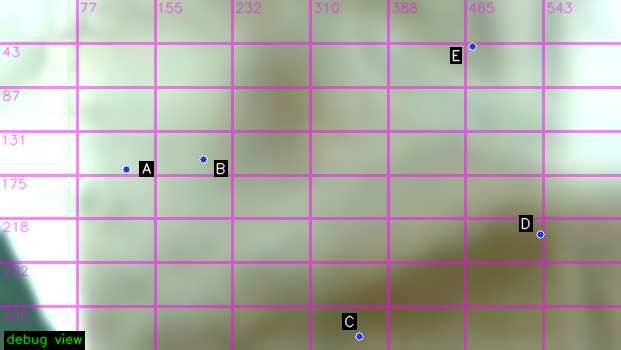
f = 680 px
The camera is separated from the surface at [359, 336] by 7.6 inches.
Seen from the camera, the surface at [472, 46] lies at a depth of 7.1 inches.
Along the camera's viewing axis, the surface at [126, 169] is 7.0 inches out.
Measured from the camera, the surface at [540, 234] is 7.5 inches away.
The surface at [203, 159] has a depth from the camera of 7.1 inches.
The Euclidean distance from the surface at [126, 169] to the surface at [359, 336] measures 3.2 inches.
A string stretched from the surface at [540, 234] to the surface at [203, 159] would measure 3.8 inches.
